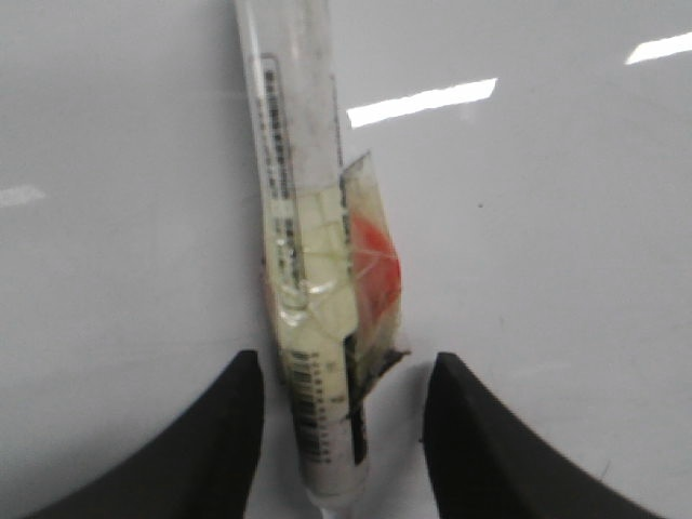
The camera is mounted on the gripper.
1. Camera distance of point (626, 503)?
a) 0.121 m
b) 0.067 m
b
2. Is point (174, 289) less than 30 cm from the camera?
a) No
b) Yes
b
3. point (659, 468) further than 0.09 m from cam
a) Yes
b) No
a
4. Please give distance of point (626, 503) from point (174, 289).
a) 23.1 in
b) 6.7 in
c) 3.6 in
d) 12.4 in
c
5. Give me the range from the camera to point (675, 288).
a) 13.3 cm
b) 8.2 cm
a
